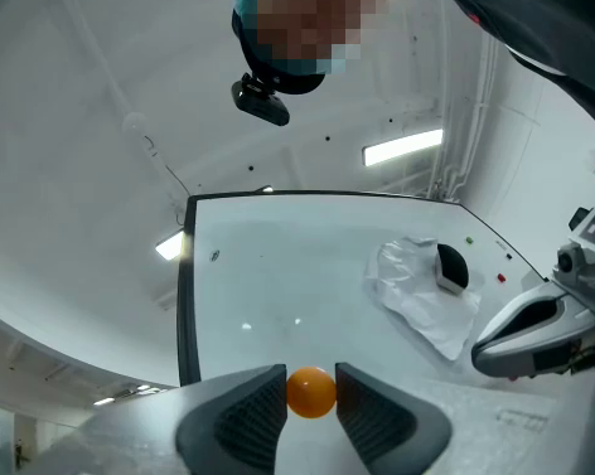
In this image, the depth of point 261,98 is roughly 0.248 metres.
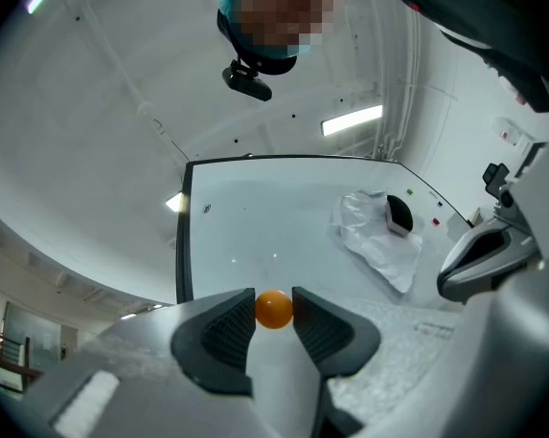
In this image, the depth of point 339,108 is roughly 2.302 metres.
